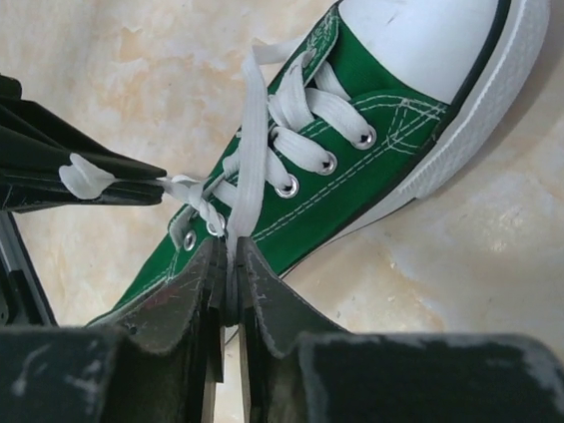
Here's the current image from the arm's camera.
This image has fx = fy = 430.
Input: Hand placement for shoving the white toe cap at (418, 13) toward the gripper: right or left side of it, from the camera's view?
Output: right
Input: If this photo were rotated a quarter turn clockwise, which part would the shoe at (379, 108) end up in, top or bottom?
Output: bottom
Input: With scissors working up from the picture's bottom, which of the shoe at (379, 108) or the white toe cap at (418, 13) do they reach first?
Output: the shoe
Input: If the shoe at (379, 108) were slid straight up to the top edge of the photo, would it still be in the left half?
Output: no
